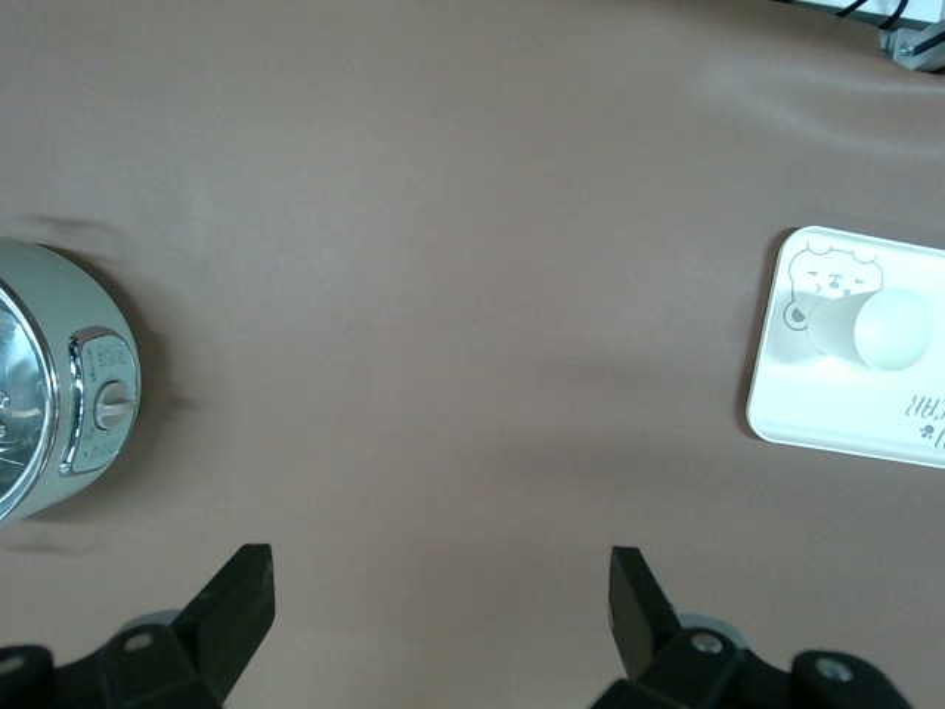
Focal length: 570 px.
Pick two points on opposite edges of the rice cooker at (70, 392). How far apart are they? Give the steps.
Physical size ~ 20.0 cm
Edge pixels: (70, 262), (70, 494)
Apparent size = 494 - 262 = 232 px
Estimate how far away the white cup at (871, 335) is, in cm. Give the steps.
Physical size ~ 6.6 cm
Edge pixels: (871, 293), (871, 368)
Apparent size = 368 - 293 = 75 px
Depth = focal length * physical size / apparent size = 570 * 6.6 / 75 = 50.2 cm
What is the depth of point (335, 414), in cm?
56.6
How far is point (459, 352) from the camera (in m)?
0.568
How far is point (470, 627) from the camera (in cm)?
59.4
